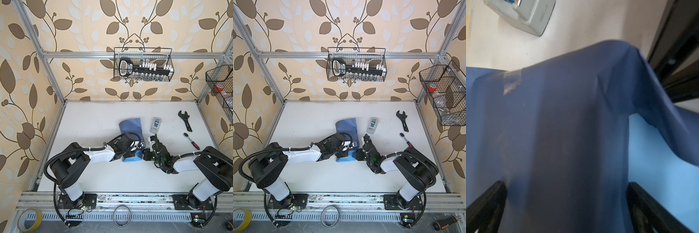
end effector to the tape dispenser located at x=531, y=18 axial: 15 centimeters
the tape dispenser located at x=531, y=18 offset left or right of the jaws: Left: 5 centimeters
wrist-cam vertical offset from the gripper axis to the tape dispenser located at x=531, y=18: Up: 12 centimeters
